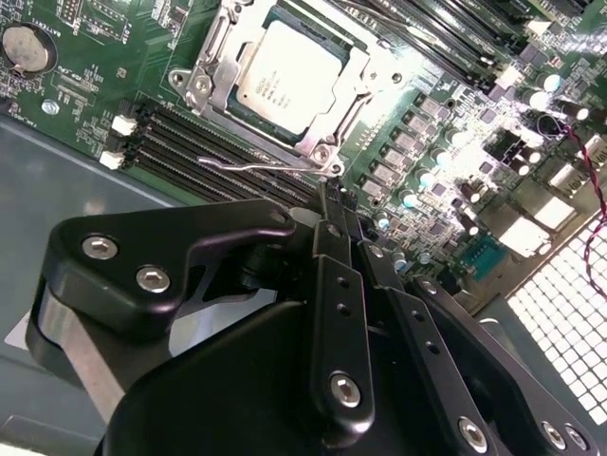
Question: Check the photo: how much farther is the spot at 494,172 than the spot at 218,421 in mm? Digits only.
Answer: 156

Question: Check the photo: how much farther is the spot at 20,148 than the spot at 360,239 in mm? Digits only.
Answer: 56

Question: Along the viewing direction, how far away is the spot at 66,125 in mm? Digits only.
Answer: 198

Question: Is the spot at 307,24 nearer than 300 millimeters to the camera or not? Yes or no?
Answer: Yes.

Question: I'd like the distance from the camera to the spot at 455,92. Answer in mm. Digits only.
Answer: 192

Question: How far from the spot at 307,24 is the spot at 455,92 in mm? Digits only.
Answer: 82

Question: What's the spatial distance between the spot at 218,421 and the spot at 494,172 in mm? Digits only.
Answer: 207

